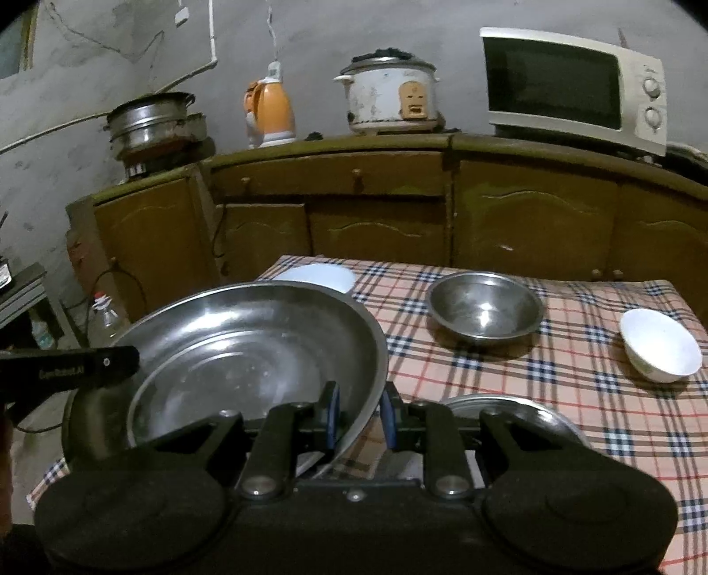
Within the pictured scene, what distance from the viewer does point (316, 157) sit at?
0.740 metres

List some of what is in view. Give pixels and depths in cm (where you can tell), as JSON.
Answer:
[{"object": "microwave", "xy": [571, 84], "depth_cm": 47.2}, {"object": "steamer pot", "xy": [151, 120], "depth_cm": 79.9}, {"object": "orange kettle", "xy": [270, 113], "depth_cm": 85.9}, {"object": "flat steel plate", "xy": [531, 409], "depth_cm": 28.6}, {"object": "rice cooker", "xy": [390, 95], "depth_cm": 73.1}, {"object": "small white bowl", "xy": [659, 350]}]

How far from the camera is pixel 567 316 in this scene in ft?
1.451

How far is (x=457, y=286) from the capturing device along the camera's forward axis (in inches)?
19.02

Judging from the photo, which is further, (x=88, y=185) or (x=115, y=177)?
(x=115, y=177)

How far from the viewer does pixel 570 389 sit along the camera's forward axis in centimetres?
33.1

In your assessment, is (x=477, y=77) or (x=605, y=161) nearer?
(x=605, y=161)

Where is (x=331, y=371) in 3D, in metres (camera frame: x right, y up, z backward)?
(-0.013, -0.034, -0.184)

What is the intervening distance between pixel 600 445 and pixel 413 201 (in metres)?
0.623

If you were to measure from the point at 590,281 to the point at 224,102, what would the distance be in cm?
165.2

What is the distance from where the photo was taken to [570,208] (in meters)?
0.560

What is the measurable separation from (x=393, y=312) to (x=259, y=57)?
4.461 ft

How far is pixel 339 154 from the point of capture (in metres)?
0.713

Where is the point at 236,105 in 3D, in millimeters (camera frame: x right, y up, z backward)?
(-564, 978, -1271)

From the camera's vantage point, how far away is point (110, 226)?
2.868 ft

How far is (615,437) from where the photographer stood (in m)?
0.257

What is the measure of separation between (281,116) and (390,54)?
0.387 m

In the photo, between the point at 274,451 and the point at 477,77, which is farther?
the point at 477,77
